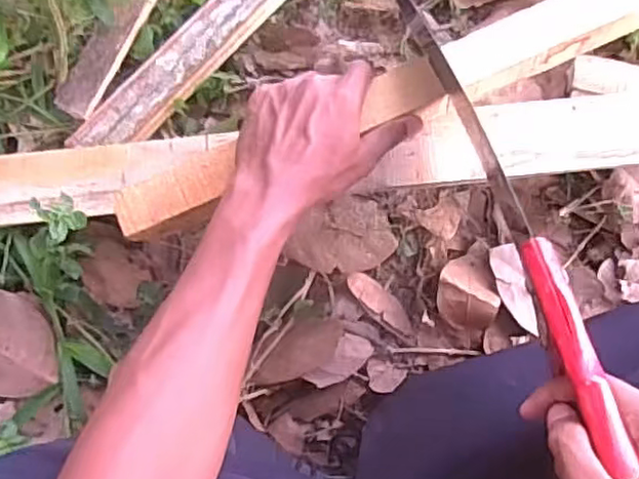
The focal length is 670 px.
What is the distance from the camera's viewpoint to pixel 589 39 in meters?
0.514

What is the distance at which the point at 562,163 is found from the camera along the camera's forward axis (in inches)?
19.93

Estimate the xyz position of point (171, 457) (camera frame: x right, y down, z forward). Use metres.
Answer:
(-0.076, 0.116, 0.354)

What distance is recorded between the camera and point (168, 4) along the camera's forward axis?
2.072 feet

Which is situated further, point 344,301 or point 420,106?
point 344,301

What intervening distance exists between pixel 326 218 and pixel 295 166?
134 millimetres

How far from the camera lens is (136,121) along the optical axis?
601 mm

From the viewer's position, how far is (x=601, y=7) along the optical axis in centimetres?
51.0

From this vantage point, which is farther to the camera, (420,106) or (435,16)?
(435,16)

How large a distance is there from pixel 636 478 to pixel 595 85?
0.363 metres

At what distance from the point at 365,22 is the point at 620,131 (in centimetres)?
26.1

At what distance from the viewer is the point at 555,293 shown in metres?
0.354

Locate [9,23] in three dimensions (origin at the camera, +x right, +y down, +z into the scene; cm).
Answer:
(-26.5, -18.6, 61.2)

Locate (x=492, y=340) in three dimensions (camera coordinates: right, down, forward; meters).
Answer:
(0.149, 0.086, 0.554)

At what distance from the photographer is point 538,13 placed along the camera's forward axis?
20.43 inches

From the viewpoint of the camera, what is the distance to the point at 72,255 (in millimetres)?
558

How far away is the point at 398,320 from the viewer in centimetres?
57.3

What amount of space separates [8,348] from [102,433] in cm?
26.9

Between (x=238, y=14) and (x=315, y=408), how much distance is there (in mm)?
352

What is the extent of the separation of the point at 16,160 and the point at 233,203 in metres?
0.240
